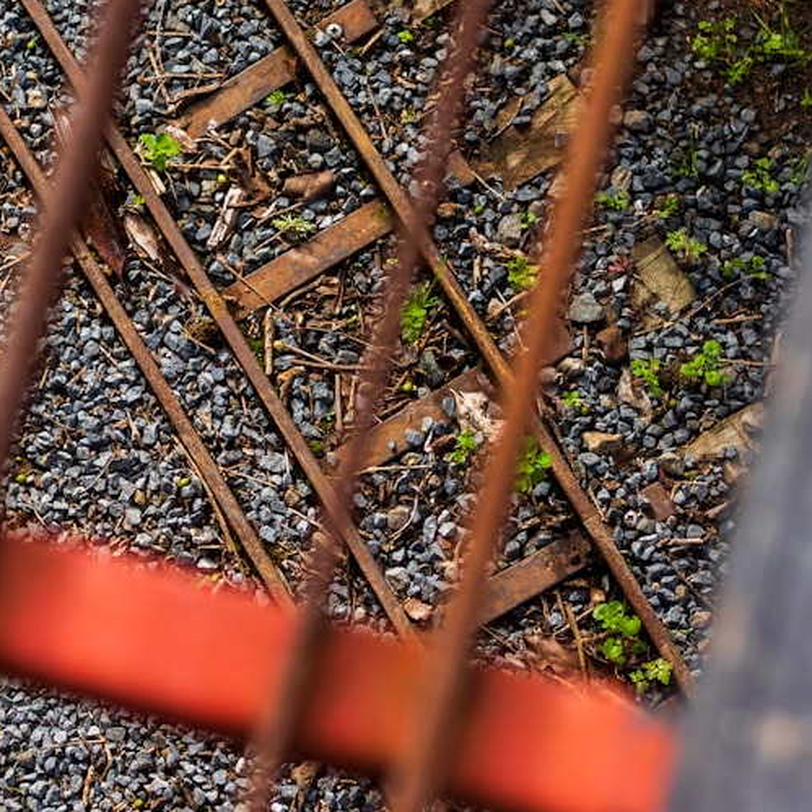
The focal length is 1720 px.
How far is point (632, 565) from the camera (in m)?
1.02
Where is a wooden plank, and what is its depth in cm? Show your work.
Pixel: (274, 72)
Opposite edges: (186, 129), (371, 8)
Span in the image = √((371 − 186)² + (129 − 8)²) = 221 px
True span ≈ 14.0 cm
Depth = focal length × true span ÷ span in the image = 1720 × 14.0 ÷ 221 = 109.0 cm
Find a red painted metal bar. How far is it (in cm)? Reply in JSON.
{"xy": [212, 656], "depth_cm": 50.8}
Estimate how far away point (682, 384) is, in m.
1.04
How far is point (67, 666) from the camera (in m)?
0.51
